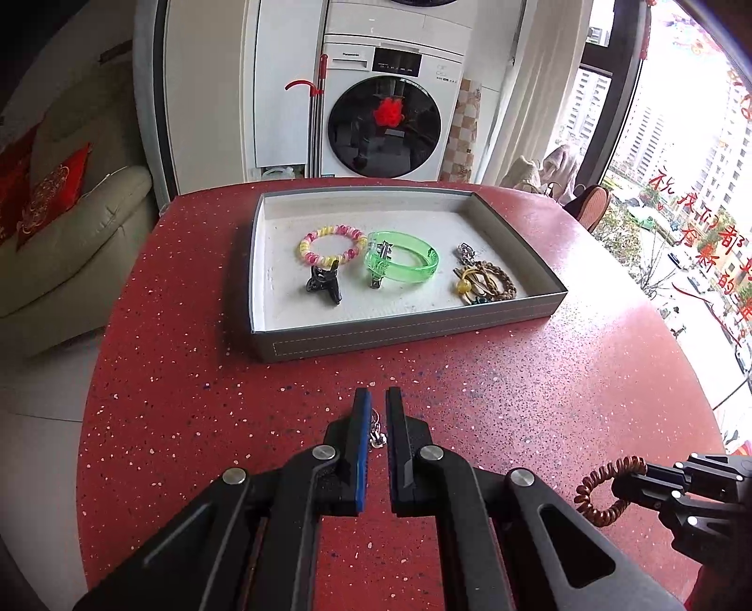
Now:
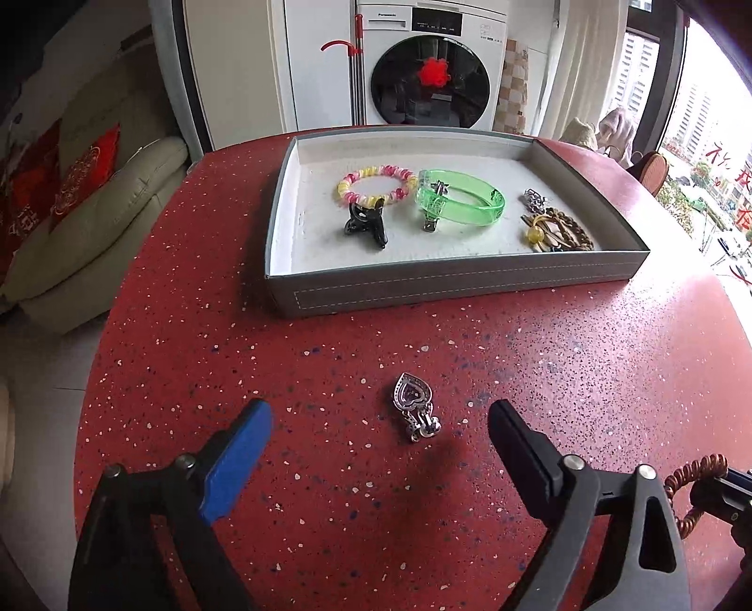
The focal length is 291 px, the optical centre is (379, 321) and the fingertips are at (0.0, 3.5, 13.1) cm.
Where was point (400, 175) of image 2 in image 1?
[352, 235]
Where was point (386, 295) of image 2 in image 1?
[341, 344]
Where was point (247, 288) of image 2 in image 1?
[228, 336]
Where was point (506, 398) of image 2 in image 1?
[437, 418]
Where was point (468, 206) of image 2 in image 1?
[407, 267]
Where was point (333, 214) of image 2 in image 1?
[296, 271]
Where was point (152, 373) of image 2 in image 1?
[150, 406]
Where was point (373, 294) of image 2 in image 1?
[331, 344]
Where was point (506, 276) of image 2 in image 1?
[435, 325]
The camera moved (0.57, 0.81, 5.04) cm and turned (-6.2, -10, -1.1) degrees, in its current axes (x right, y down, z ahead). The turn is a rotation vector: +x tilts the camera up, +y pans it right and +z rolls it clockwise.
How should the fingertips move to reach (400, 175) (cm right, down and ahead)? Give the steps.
Match in image 1: (352, 235)
Lens distortion: too large to triangulate
Depth by eye ≈ 24.7 cm
Right of the camera ≈ 2.0 cm
Down from the camera ≈ -13.7 cm
From the fingertips = (right, down, depth) − fingertips = (2.0, -13.7, 24.7) − (0.0, 3.5, 13.1) = (2.0, -17.2, 11.6) cm
Is that point where the fingertips would close? no
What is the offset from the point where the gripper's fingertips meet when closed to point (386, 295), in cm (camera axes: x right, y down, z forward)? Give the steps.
Match in image 1: (341, 344)
Lens distortion: small
Without the rotation = (341, 344) rotated by (6.2, 10, 1.1) degrees = (392, 312)
Disparity in y = 312 − 295 = 17 px
Pixels from centre = 312 − 321 = -9 px
Depth = (focal length × move down − pixels from centre × move ahead) ÷ disparity = (291 × 0.81 − (-9) × 5.04) ÷ 17 = (235.71 − (-45.36)) ÷ 17 = 281.07 ÷ 17 = 16.5 cm
Right of the camera = (x − centre x) × depth ÷ focal length = (386 − 379) × 16.5 ÷ 291 = 0.4 cm
Down from the camera = (y − centre y) × depth ÷ focal length = (295 − 321) × 16.5 ÷ 291 = -1.5 cm
From the fingertips = (right, down, depth) − fingertips = (0.4, -1.5, 16.5) − (0.0, 3.5, 13.1) = (0.4, -5.0, 3.4) cm
Is that point where the fingertips would close? no
